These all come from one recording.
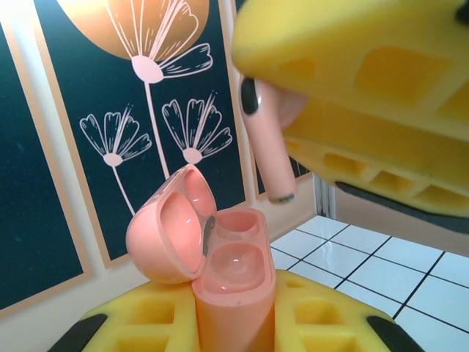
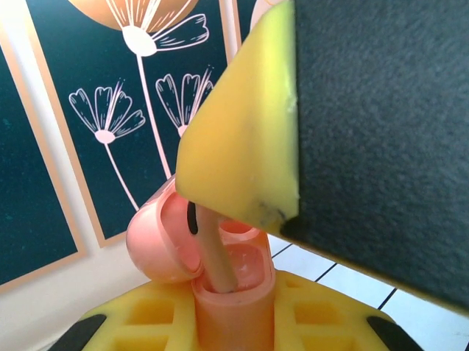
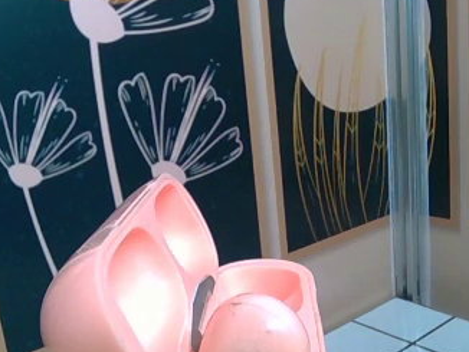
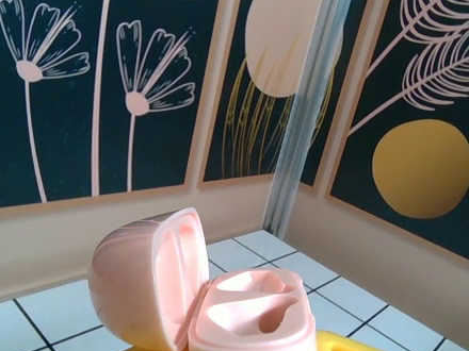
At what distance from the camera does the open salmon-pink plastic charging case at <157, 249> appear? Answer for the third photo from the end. about 6.5 centimeters
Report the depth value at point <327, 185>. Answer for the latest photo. about 86.6 centimeters
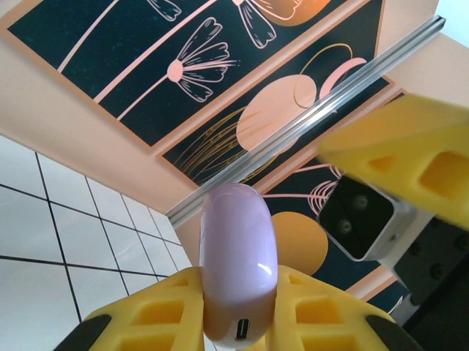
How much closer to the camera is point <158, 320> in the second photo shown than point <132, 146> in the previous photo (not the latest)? 54.9 centimeters
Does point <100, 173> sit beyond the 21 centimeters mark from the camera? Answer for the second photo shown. yes
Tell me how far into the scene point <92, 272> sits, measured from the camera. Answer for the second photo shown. about 47.7 centimeters
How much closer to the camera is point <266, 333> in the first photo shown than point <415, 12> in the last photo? 68.7 centimeters
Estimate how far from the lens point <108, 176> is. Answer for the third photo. about 56.4 centimeters
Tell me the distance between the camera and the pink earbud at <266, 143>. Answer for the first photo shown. about 5.4 centimeters
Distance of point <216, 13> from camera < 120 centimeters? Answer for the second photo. yes
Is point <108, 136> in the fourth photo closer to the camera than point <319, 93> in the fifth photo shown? yes
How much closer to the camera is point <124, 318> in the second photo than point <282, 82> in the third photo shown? 62.9 centimeters
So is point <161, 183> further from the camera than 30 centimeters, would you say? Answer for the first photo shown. yes
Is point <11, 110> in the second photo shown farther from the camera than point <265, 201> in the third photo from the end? no
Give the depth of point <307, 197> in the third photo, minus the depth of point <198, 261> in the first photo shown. 65.7 centimeters
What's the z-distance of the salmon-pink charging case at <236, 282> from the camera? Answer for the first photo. about 7.5 centimeters
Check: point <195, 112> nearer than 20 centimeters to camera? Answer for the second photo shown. no
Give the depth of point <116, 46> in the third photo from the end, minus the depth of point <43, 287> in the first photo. 12.9 centimeters
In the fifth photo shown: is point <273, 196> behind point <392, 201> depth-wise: yes
